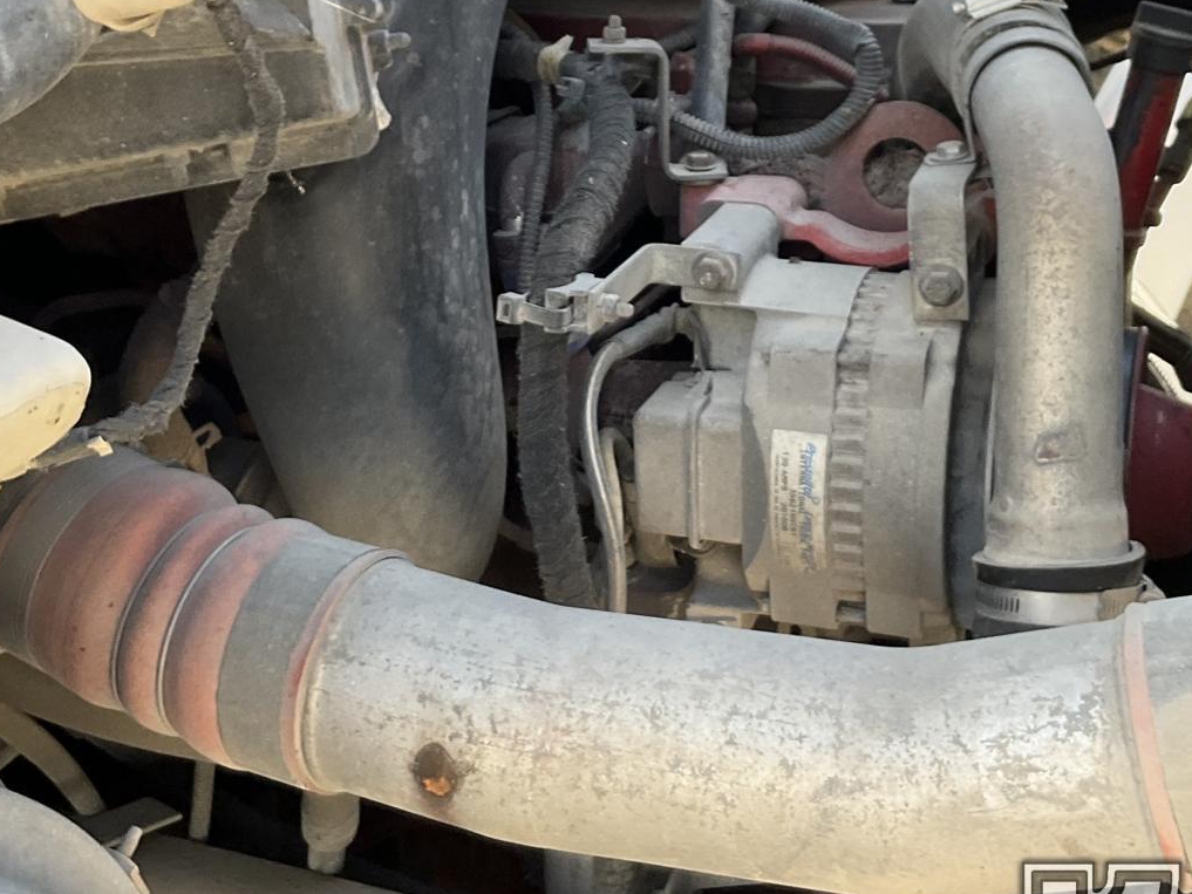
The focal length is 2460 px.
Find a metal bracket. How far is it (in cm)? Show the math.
Location: (649, 271)
Edge pixels: (509, 325), (778, 229)
Size in the image = sqrt((778 - 509)^2 + (325 - 229)^2) = 286 px
Actual size: about 15.1 cm
Distance from the camera = focal length * actual size / size in the image = 2460 * 15.1 / 286 = 129.9 cm
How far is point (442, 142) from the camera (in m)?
1.29
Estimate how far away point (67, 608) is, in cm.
107.9
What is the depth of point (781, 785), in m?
0.97
